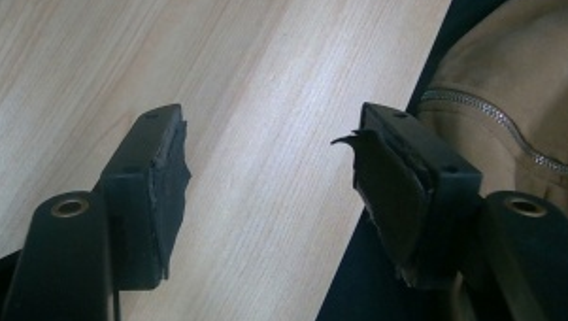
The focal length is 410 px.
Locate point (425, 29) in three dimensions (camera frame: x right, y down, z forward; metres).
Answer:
(0.078, -0.073, 0.233)

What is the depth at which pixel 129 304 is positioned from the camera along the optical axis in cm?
17.7

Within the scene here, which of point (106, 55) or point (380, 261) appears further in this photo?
point (380, 261)

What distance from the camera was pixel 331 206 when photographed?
211mm

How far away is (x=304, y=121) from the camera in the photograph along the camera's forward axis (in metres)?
0.207

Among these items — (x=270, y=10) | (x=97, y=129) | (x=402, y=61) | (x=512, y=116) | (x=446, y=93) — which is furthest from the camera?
(x=446, y=93)

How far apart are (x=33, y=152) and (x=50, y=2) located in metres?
0.067

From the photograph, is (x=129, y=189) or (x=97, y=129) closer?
(x=129, y=189)

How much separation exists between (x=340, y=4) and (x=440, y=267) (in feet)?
0.551

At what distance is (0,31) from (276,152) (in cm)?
13.5

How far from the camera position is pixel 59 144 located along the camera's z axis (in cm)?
16.9

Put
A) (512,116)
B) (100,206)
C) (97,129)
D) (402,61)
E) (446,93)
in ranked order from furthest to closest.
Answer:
(446,93) → (512,116) → (402,61) → (97,129) → (100,206)

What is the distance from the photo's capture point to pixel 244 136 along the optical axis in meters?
0.196

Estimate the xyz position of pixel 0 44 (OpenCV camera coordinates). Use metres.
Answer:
(-0.122, -0.050, 0.162)

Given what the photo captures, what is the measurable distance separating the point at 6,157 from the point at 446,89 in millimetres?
268

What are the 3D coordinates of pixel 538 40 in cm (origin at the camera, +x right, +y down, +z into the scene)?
(16.9, -8.0, 28.7)

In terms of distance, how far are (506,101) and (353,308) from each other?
0.546 ft

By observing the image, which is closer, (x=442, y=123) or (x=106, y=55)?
(x=106, y=55)

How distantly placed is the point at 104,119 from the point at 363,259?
19.6 cm

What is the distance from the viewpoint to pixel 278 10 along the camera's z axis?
20.4 centimetres

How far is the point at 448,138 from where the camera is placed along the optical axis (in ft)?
0.899

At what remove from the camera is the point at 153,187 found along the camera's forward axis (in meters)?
0.080

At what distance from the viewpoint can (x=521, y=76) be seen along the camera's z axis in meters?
0.274
